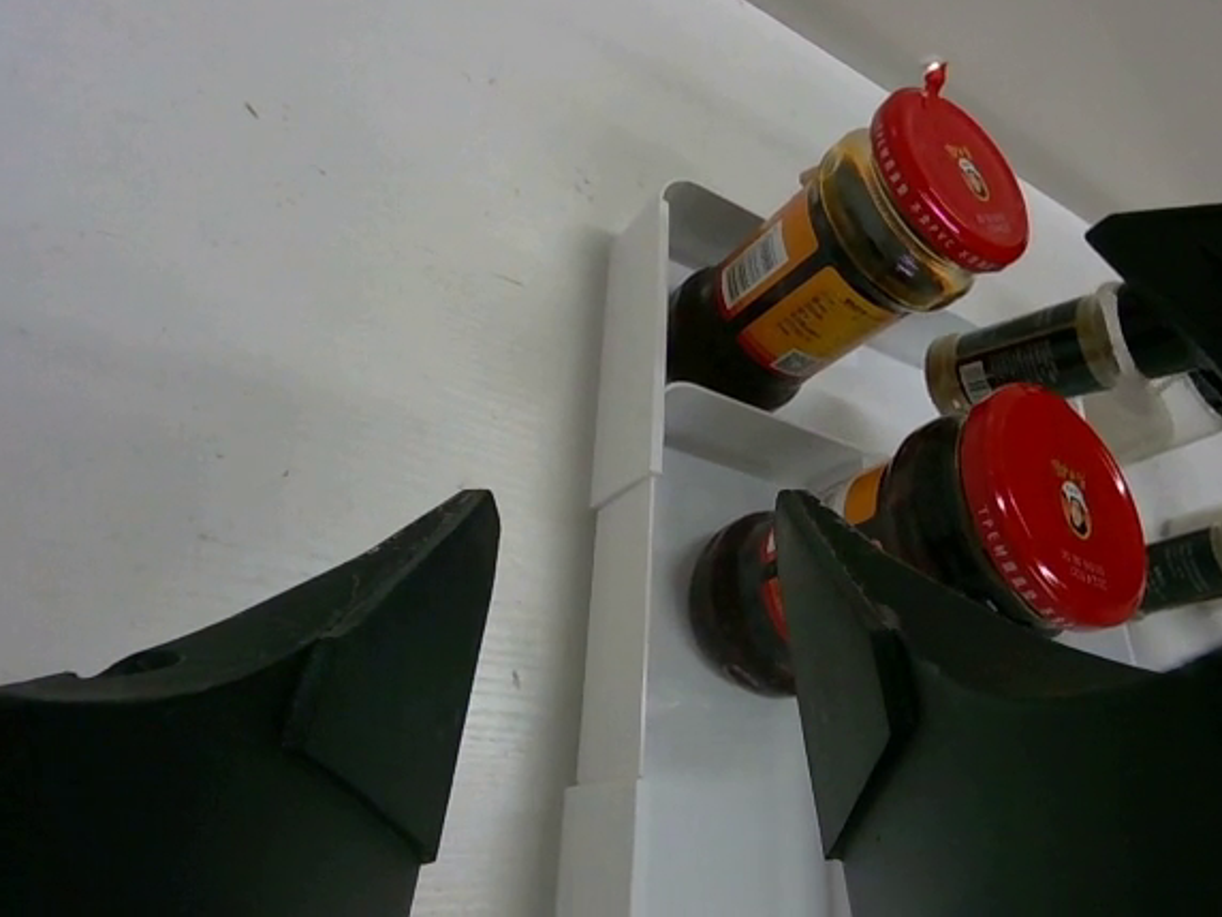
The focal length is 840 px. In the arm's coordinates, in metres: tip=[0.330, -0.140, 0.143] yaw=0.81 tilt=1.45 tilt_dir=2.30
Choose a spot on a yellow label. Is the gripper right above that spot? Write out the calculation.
Yellow label: at (819, 319)
Going straight down, the gripper lands at: (397, 664)
Gap right in the image ~ 0.101 m
Gap up in the image ~ 0.114 m
Image right, in the arm's axes = (cos(yaw), sin(yaw)) = (cos(0.81), sin(0.81)) = (0.689, 0.724)
Image up, in the arm's axes = (-sin(yaw), cos(yaw)) = (-0.724, 0.689)
Move = gap right * image right + gap up * image up = 0.101 * (0.689, 0.724) + 0.114 * (-0.724, 0.689) = (-0.013, 0.152) m
New position = tip + move = (0.330, -0.140) + (-0.013, 0.152) = (0.317, 0.012) m
Distance to move = sqrt((-0.013)**2 + 0.152**2) = 0.153 m
Lined up (within 0.02 m)? 0.153 >= 0.02, so no
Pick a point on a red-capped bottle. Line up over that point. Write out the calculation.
Red-capped bottle: at (1005, 501)
Going straight down, the gripper lands at: (397, 664)
Gap right in the image ~ 0.097 m
Gap up in the image ~ 0.022 m
Image right, in the arm's axes = (cos(yaw), sin(yaw)) = (cos(0.81), sin(0.81)) = (0.689, 0.724)
Image up, in the arm's axes = (-sin(yaw), cos(yaw)) = (-0.724, 0.689)
Move = gap right * image right + gap up * image up = 0.097 * (0.689, 0.724) + 0.022 * (-0.724, 0.689) = (0.051, 0.085) m
New position = tip + move = (0.330, -0.140) + (0.051, 0.085) = (0.381, -0.055) m
Distance to move = sqrt(0.051**2 + 0.085**2) = 0.099 m
Lined up before moving (within 0.02 m)? 0.099 >= 0.02, so no
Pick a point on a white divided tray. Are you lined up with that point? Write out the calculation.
White divided tray: at (691, 819)
Going straight down, the gripper lands at: (397, 664)
Gap right in the image ~ 0.101 m
Gap up in the image ~ -0.036 m
Image right, in the arm's axes = (cos(yaw), sin(yaw)) = (cos(0.81), sin(0.81)) = (0.689, 0.724)
Image up, in the arm's axes = (-sin(yaw), cos(yaw)) = (-0.724, 0.689)
Move = gap right * image right + gap up * image up = 0.101 * (0.689, 0.724) + (-0.036) * (-0.724, 0.689) = (0.096, 0.048) m
New position = tip + move = (0.330, -0.140) + (0.096, 0.048) = (0.426, -0.092) m
Distance to move = sqrt(0.096**2 + 0.048**2) = 0.107 m
Lined up (within 0.02 m)? 0.107 >= 0.02, so no
